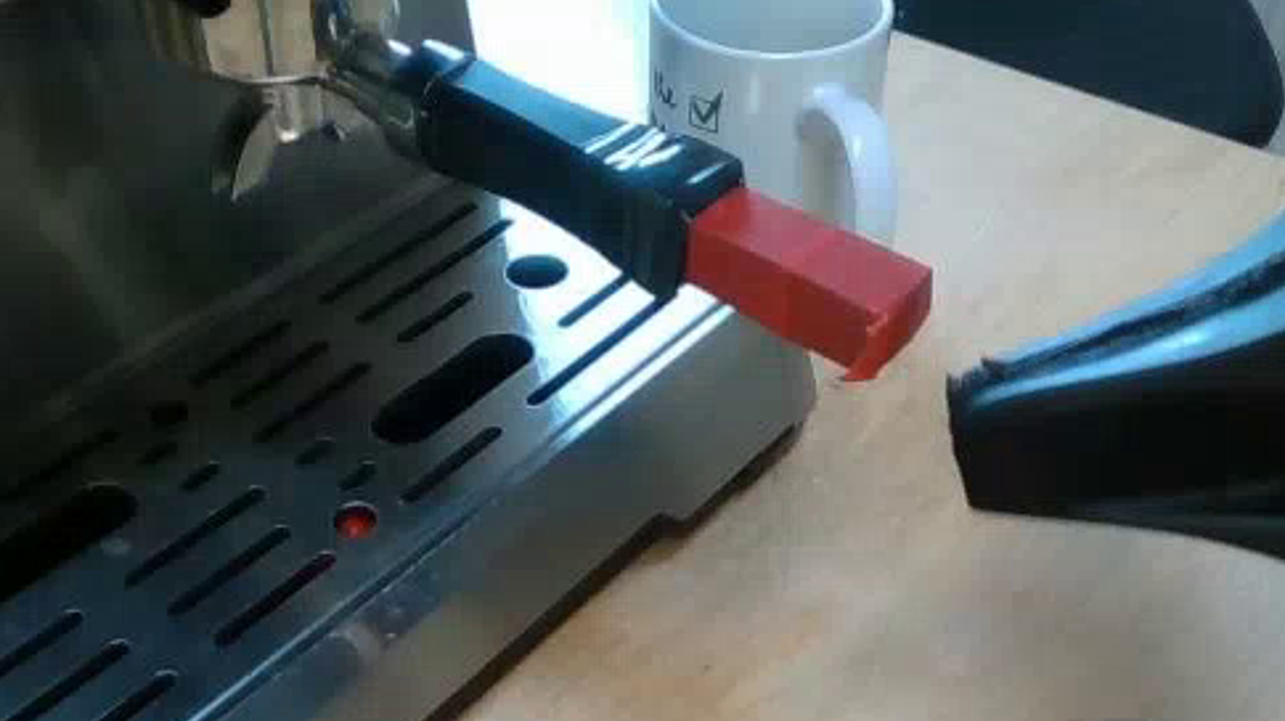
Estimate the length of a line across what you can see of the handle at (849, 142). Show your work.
True span ~ 4.8 cm
Endpoints: (819, 89), (895, 220)
Apparent span = sqrt((895 - 819)**2 + (220 - 89)**2) = 151 px
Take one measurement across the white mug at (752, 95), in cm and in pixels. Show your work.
True span ~ 7.6 cm
Endpoints: (650, 95), (880, 95)
Apparent span = 880 - 650 = 230 px
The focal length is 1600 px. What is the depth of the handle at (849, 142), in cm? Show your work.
Distance = focal length * true span / apparent span = 1600 * 4.8 / 151 = 50.9 cm
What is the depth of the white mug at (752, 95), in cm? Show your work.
Distance = focal length * true span / apparent span = 1600 * 7.6 / 230 = 52.9 cm
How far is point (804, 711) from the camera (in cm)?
43.0
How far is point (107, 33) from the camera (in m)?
0.39
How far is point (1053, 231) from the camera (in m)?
0.61
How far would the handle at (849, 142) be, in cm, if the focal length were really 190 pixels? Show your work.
Distance = focal length * true span / apparent span = 190 * 4.8 / 151 = 6.0 cm
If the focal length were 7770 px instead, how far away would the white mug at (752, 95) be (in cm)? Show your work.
Distance = focal length * true span / apparent span = 7770 * 7.6 / 230 = 256.7 cm
